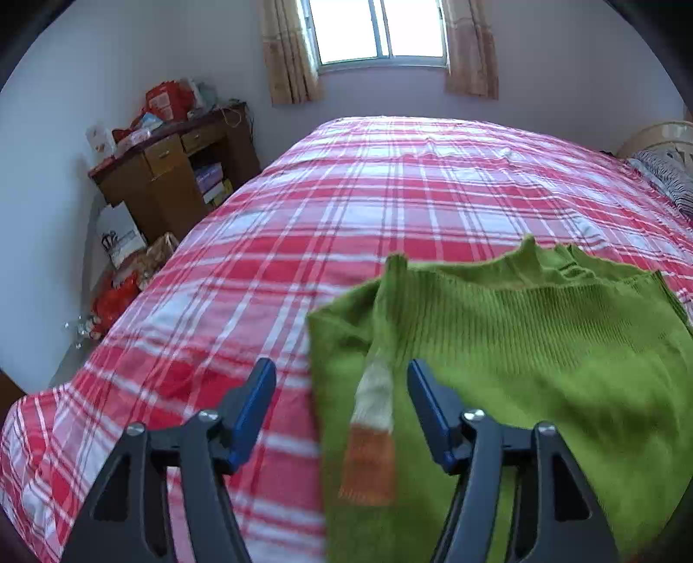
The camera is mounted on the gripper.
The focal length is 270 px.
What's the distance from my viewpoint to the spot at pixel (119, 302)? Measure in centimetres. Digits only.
100.8
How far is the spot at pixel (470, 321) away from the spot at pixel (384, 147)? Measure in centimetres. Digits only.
52.4
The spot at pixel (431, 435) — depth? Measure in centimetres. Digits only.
7.6
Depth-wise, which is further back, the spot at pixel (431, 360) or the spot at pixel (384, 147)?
spot at pixel (384, 147)
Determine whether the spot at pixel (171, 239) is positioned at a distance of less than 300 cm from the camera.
Yep
